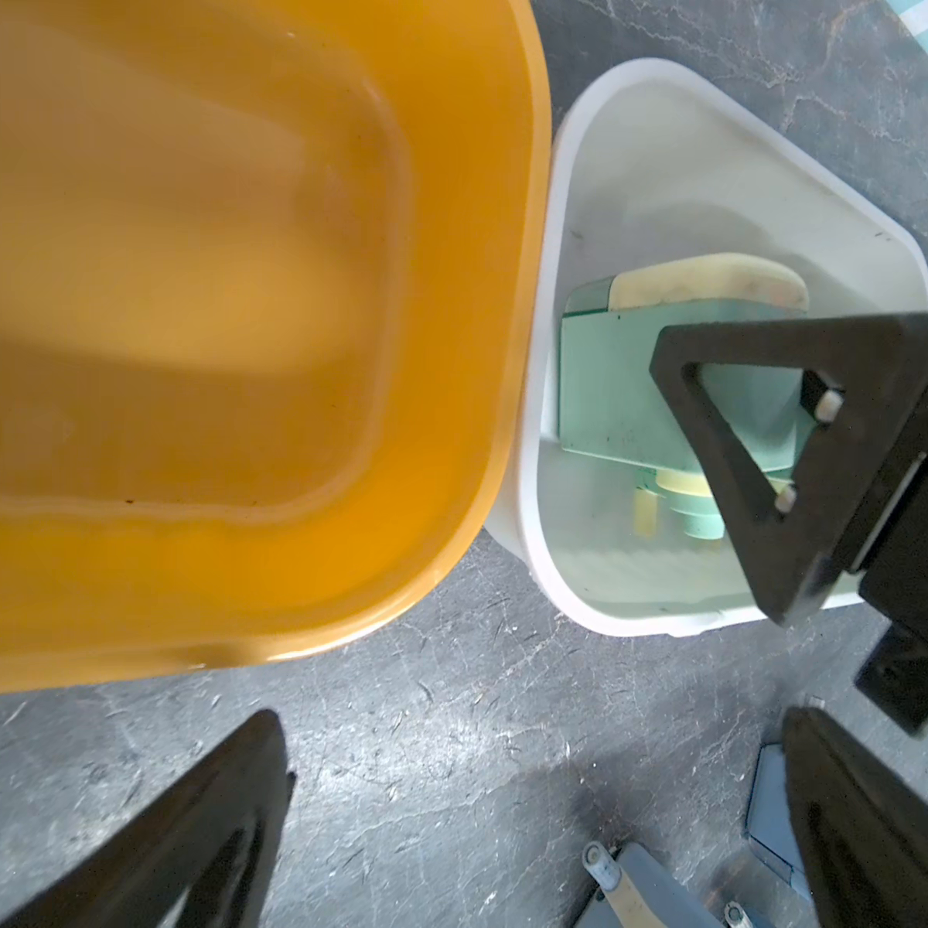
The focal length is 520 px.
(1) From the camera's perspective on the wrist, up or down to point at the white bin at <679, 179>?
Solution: up
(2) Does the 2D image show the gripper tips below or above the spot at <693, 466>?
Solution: below
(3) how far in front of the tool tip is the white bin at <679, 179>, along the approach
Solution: about 16.2 centimetres
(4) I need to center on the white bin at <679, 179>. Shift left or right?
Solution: right
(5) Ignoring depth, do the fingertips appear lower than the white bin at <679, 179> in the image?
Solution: yes
